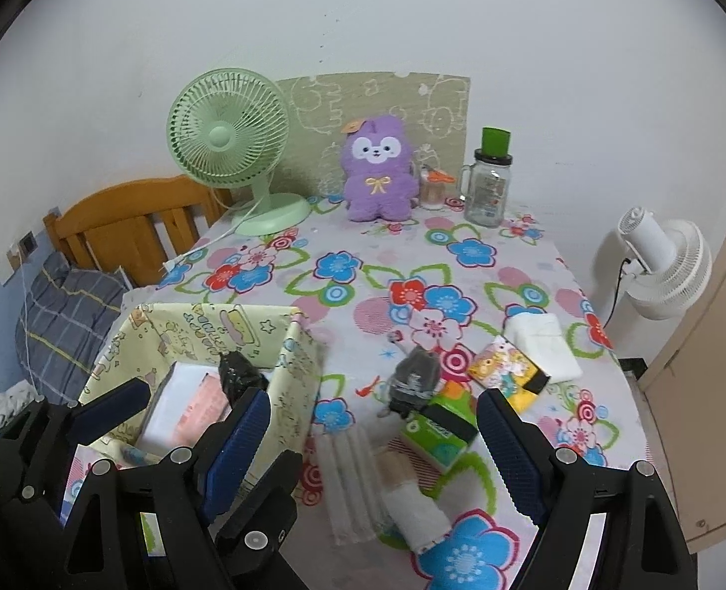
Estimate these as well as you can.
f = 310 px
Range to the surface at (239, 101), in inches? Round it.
About 15 inches
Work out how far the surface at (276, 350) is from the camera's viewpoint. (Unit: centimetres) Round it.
About 27 centimetres
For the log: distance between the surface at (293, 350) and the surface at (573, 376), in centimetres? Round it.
About 29 centimetres
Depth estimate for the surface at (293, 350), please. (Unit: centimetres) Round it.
About 22 centimetres
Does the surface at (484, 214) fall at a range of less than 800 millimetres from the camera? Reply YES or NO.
YES
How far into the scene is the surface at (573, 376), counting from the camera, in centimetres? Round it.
About 27 centimetres
